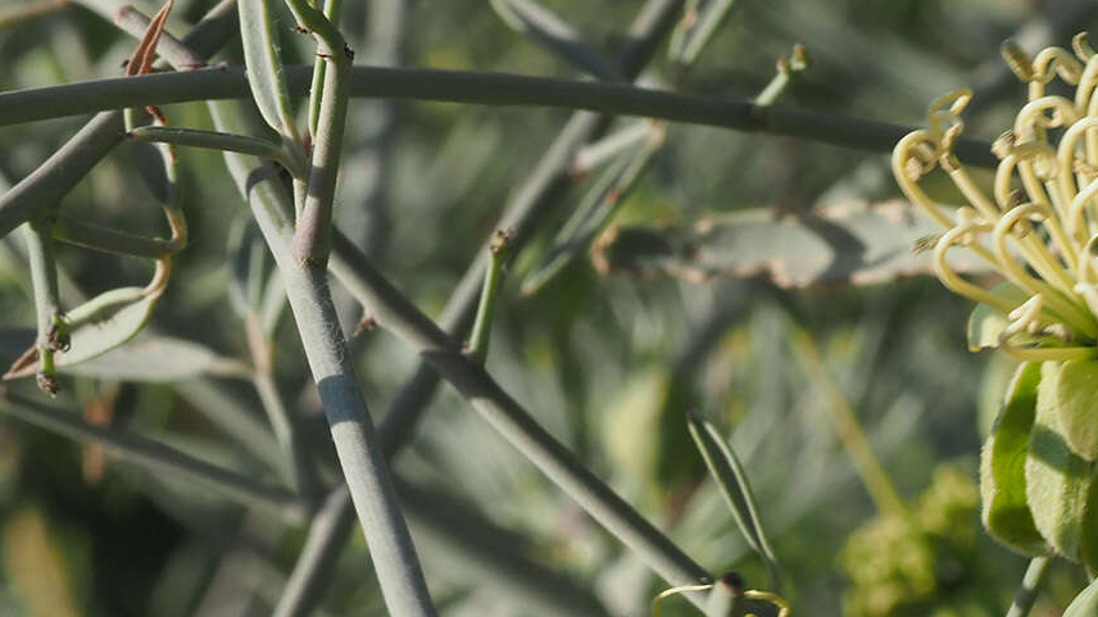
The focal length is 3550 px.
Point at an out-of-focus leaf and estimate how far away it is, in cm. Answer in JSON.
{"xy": [779, 245], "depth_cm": 24.4}
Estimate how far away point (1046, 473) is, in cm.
21.0
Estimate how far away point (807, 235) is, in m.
0.243
